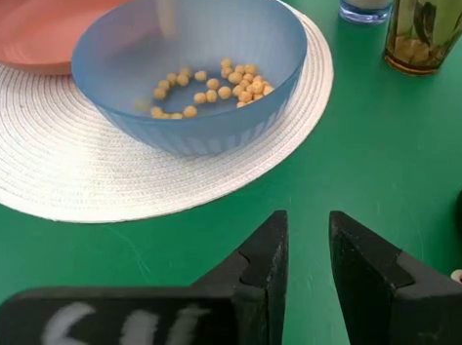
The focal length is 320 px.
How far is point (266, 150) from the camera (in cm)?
26.2
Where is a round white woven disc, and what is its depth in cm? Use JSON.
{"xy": [57, 165], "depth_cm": 25.4}
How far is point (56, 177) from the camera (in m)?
0.247
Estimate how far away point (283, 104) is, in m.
0.233
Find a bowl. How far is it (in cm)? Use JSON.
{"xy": [241, 27], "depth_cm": 29.7}
